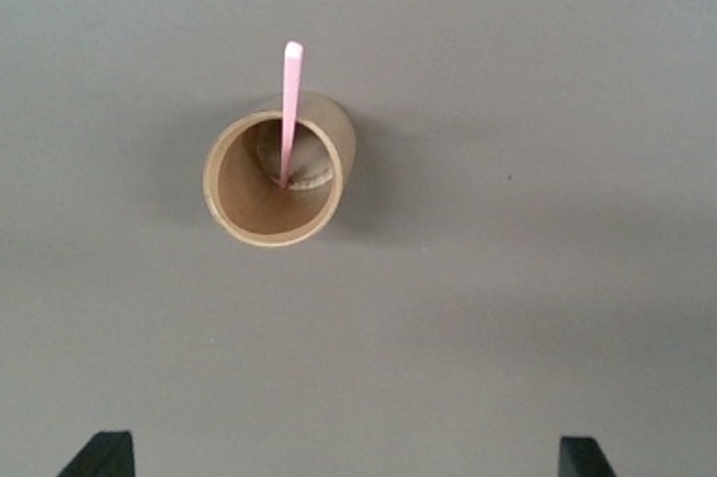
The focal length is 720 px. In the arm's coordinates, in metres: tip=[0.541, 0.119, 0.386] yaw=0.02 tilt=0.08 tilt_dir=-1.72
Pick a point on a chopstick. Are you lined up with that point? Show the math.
Chopstick: at (291, 110)
Going straight down, the gripper lands at: (389, 167)
Error right in the image ≈ -0.053 m
Error up in the image ≈ 0.055 m
Image right, in the arm's axes = (cos(yaw), sin(yaw)) = (cos(0.02), sin(0.02)) = (1.000, 0.020)
Image up, in the arm's axes = (-sin(yaw), cos(yaw)) = (-0.020, 1.000)
Move = error right * image right + error up * image up = -0.053 * (1.000, 0.020) + 0.055 * (-0.020, 1.000) = (-0.054, 0.054) m
Goal = tip + move = (0.541, 0.119) + (-0.054, 0.054) = (0.487, 0.173) m
Length of the move = sqrt((-0.054)^2 + 0.054^2) = 0.076 m
Lined up (within 0.02 m)? 0.076 >= 0.02, so no
